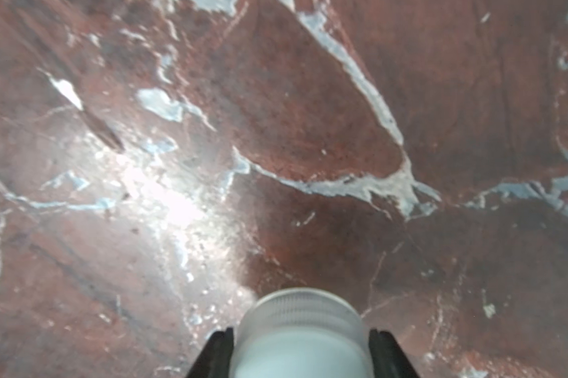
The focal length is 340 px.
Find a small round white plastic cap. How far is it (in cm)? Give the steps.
Location: (301, 368)
Endpoints: (230, 369), (372, 369)
Size in pixels = 372 − 230 = 142 px
Actual size ≈ 3.5 cm
Distance = focal length × actual size ÷ size in pixels = 340 × 3.5 ÷ 142 = 8.4 cm
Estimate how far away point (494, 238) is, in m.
0.106
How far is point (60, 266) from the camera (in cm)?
11.0
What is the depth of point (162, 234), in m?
0.106
